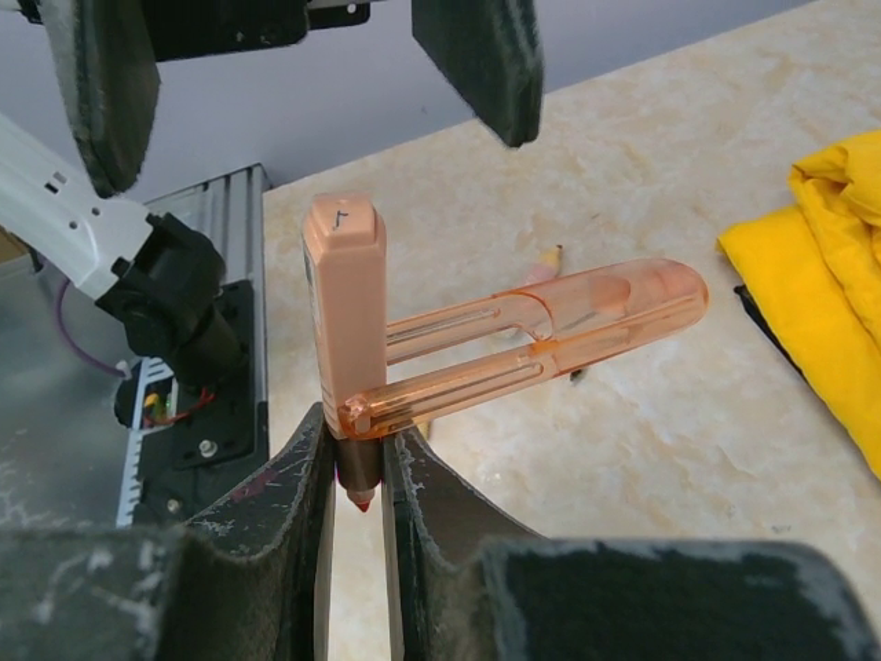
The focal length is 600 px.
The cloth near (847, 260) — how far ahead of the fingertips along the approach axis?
~19.9 cm
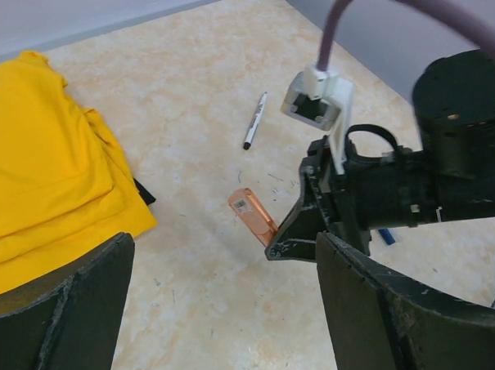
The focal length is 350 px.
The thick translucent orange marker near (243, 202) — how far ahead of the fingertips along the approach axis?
~13.2 cm
